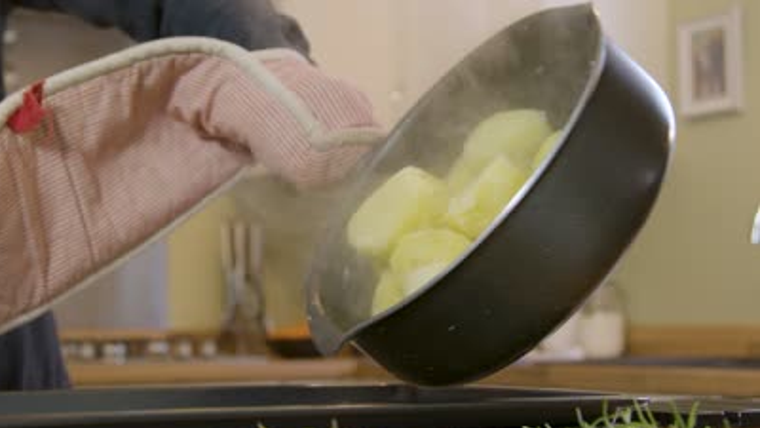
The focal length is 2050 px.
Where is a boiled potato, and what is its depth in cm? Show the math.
Pixel: (500, 143)
Edge pixels: (449, 175), (546, 115)
Apparent span = sqrt((546 - 449)^2 + (175 - 115)^2) = 114 px
True span: about 6.6 cm
Distance from the camera = focal length * true span / apparent span = 2050 * 6.6 / 114 = 118.7 cm
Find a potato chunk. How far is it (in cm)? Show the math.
Pixel: (396, 212)
Edge pixels: (350, 244), (439, 179)
Apparent span = sqrt((439 - 350)^2 + (244 - 179)^2) = 110 px
True span: about 6.4 cm
Distance from the camera = focal length * true span / apparent span = 2050 * 6.4 / 110 = 119.3 cm
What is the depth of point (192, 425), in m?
1.121
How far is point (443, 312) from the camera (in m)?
1.124
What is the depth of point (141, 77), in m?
1.349
